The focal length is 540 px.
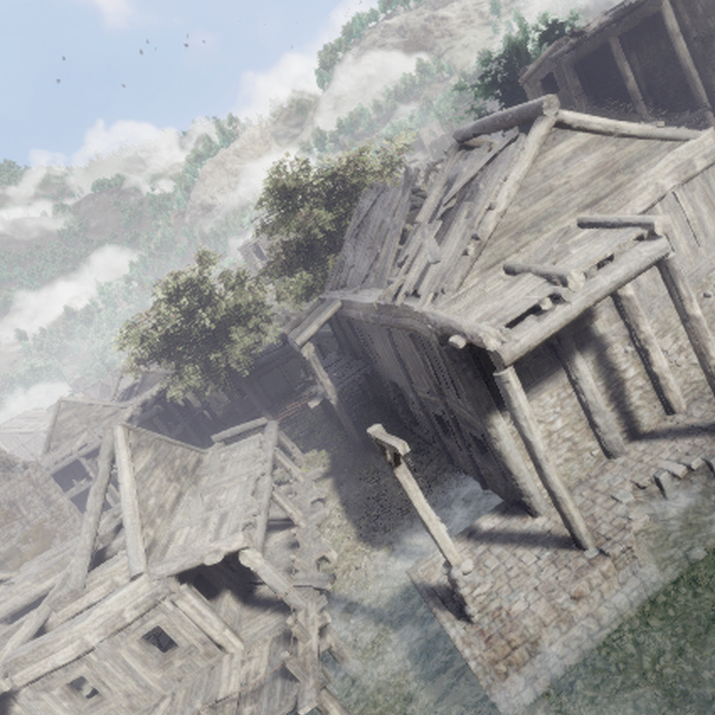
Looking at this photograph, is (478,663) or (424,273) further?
(424,273)

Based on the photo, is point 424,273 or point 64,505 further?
point 64,505

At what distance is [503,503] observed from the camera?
47.3ft

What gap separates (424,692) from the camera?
39.7 ft

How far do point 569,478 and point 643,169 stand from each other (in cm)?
811

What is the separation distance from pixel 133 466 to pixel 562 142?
46.7ft

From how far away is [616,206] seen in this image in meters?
13.6

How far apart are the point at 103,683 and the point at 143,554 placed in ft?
11.5

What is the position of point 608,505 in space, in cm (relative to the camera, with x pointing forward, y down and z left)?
(1225, 352, -592)

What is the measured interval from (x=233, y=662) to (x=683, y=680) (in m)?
9.98

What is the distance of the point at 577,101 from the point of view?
2744cm

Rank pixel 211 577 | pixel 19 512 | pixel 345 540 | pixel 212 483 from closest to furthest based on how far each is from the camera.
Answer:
pixel 211 577 < pixel 212 483 < pixel 345 540 < pixel 19 512

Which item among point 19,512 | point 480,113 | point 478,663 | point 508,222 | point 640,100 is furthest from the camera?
point 480,113

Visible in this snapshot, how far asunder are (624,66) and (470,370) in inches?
844

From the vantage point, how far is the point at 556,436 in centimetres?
1356

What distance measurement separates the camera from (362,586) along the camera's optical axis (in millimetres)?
16260

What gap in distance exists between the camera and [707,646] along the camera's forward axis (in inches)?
371

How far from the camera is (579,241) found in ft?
41.1

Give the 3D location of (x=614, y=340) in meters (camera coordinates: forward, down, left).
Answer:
(13.70, -0.39, -6.65)

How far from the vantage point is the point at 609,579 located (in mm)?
10788

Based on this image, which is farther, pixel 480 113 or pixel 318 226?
pixel 480 113

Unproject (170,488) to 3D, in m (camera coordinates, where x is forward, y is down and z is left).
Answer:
(17.06, 4.22, 5.90)

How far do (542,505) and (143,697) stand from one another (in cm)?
1133
